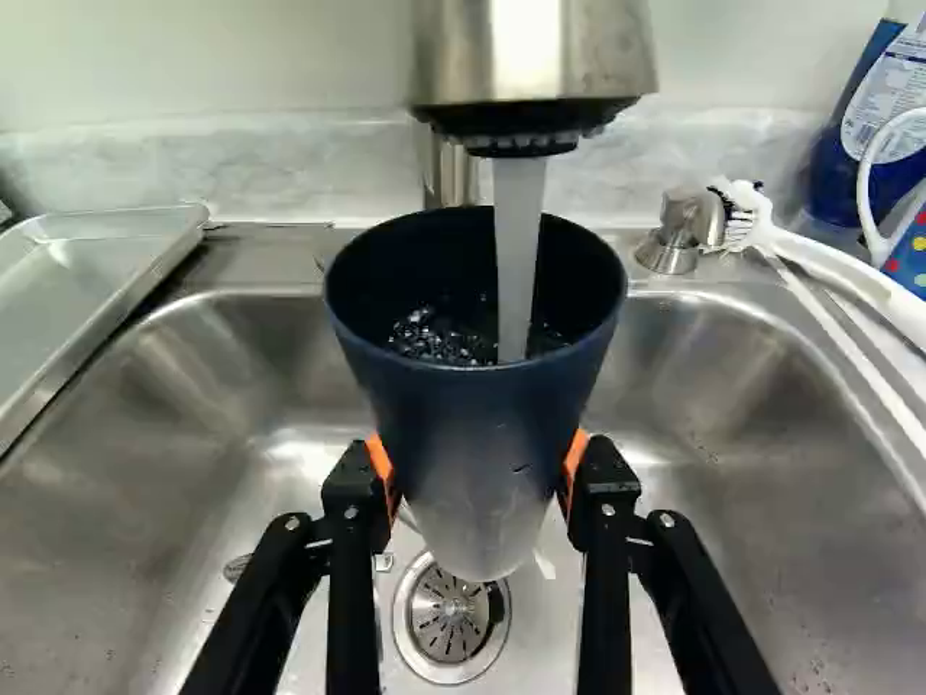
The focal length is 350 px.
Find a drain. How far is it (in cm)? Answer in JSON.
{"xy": [452, 623], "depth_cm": 32.2}
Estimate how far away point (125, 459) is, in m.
0.27
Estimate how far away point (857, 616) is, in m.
0.20
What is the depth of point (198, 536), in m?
0.34
